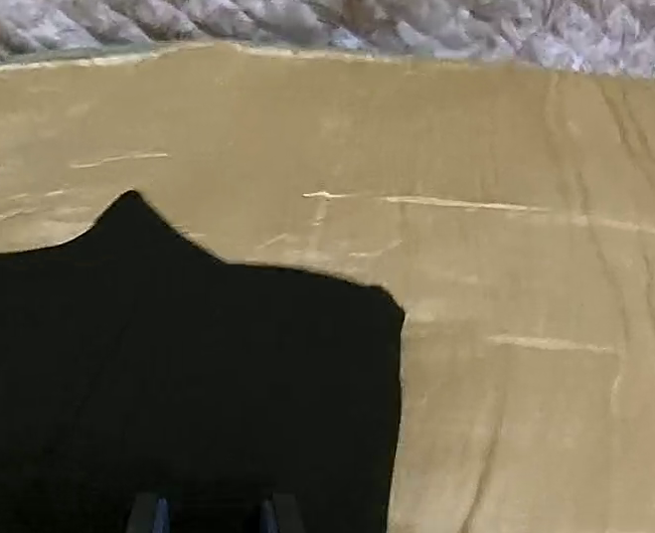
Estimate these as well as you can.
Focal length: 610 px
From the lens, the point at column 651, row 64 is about forty-one centimetres away.
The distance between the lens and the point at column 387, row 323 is eighteen centimetres.
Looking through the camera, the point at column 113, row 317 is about eighteen centimetres away.
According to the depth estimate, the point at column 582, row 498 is fifteen centimetres from the camera.
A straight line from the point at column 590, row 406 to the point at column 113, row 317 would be fifteen centimetres long.
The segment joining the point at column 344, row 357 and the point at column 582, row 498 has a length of eight centimetres.
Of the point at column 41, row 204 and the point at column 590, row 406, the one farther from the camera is the point at column 41, row 204.
